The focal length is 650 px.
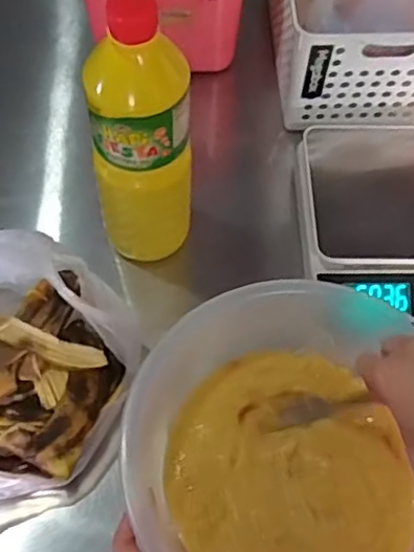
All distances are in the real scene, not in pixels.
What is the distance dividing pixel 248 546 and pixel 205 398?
109 mm

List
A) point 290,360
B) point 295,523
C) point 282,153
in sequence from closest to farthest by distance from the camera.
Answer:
point 295,523 < point 290,360 < point 282,153

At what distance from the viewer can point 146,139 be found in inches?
18.13

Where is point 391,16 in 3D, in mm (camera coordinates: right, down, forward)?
(167, -235, 595)

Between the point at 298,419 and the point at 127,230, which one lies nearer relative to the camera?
the point at 298,419

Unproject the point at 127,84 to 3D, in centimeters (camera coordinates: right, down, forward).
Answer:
(-5.5, -13.3, 45.0)

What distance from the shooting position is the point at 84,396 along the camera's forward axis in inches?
19.63

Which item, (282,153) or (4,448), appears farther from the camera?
(282,153)

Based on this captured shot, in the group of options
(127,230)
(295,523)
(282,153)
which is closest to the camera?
(295,523)

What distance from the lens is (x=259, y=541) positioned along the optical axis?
1.500 feet

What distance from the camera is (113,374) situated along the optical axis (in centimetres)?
52.2

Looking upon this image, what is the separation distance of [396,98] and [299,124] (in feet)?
0.32

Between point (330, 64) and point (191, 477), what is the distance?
1.277 ft

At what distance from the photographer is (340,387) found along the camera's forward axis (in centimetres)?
51.5

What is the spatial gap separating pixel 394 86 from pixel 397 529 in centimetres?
40.8

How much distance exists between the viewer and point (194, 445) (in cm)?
48.3

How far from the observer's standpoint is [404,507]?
0.48 meters

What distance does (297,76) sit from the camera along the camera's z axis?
2.054 ft

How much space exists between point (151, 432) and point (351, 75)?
0.39 m

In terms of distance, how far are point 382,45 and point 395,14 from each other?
31 mm

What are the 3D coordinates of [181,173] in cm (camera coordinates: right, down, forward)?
(-2.1, -8.5, 54.2)

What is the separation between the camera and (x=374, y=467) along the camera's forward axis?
491mm
